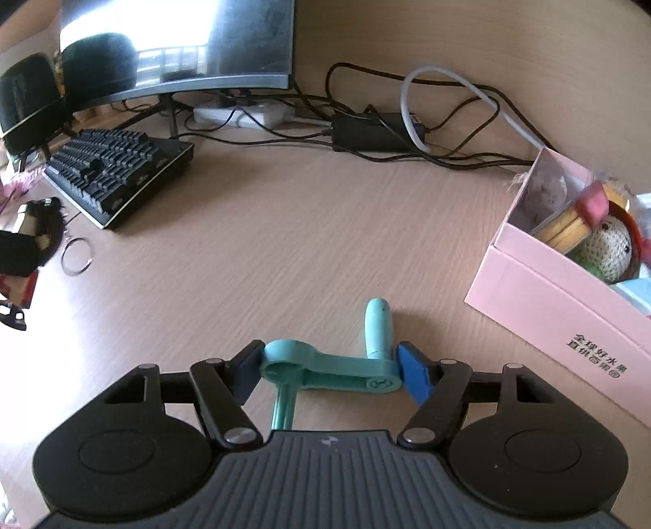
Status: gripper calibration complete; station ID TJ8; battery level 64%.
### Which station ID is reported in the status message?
TJ8

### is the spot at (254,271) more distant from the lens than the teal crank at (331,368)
yep

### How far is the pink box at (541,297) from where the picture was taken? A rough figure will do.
Its depth is about 136 millimetres.

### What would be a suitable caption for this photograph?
Robot gripper holding a teal crank-shaped object at a desk

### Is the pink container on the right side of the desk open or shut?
The pink container is open at the top, with its contents visible.

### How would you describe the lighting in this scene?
Bright and fairly even

